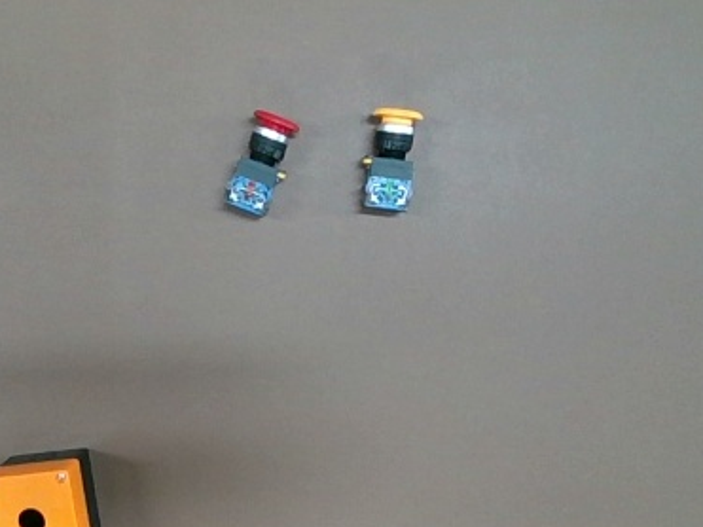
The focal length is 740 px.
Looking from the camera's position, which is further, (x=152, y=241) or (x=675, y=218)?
(x=675, y=218)

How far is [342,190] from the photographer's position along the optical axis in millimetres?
608

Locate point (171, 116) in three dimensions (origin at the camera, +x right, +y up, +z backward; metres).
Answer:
(-0.146, 0.118, -0.593)

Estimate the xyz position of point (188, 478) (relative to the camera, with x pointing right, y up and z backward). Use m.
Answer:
(-0.140, -0.185, -0.606)

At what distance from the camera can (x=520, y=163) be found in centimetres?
62.1

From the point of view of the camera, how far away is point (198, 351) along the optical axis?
1.976 ft

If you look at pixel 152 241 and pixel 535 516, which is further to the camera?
pixel 535 516

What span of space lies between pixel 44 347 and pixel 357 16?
0.37m

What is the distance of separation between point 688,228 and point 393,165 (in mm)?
250

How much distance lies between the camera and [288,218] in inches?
23.82

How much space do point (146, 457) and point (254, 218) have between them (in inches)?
8.80

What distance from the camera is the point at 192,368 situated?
602mm

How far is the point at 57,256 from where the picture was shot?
1.930ft

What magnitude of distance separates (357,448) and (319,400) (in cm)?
5.3

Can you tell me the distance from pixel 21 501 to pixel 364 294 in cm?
32.1

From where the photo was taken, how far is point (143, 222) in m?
0.59

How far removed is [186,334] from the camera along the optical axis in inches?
23.65

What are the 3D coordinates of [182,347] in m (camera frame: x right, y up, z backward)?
(-0.142, -0.071, -0.601)

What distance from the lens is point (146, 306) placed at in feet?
1.96

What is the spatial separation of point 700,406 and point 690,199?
0.17 meters
